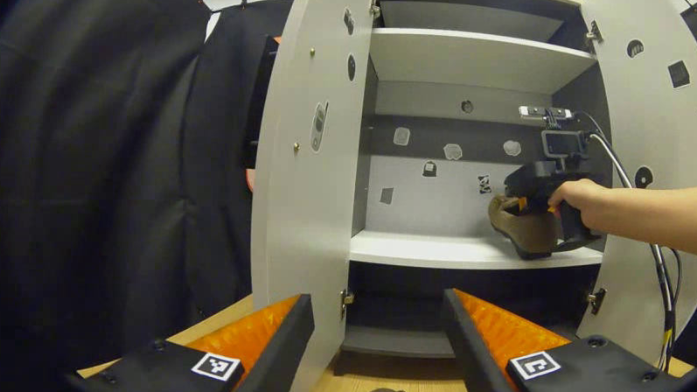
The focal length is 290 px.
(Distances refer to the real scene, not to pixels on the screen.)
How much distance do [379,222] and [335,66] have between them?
1.632 feet

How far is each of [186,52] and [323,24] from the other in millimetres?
989

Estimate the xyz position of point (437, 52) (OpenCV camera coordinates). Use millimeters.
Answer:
(184, -342, 497)

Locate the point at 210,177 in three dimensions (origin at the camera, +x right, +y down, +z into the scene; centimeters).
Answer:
(-54.6, -7.0, 100.5)

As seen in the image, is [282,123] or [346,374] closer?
[282,123]

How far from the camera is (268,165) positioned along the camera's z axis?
18.5 centimetres

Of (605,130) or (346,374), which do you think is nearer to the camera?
(605,130)

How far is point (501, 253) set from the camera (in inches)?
17.46

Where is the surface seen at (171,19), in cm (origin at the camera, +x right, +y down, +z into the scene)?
(-70.8, -71.6, 69.3)

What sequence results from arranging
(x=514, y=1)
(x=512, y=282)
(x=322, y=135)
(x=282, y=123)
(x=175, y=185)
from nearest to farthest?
1. (x=282, y=123)
2. (x=322, y=135)
3. (x=514, y=1)
4. (x=512, y=282)
5. (x=175, y=185)

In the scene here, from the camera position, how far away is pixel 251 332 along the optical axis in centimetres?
10.9

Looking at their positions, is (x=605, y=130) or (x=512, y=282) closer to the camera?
(x=605, y=130)

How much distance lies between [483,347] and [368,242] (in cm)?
46.0

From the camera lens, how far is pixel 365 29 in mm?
387

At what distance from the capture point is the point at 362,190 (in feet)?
2.084

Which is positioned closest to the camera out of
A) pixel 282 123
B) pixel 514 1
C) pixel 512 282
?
pixel 282 123

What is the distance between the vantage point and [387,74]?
0.652 meters

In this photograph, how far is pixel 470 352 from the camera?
0.088 metres

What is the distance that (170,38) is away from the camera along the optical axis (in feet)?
2.407

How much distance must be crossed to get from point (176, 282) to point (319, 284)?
88.6 cm

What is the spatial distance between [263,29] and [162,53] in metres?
0.471

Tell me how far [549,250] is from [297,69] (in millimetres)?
433

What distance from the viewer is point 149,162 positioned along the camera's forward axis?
79.5 centimetres
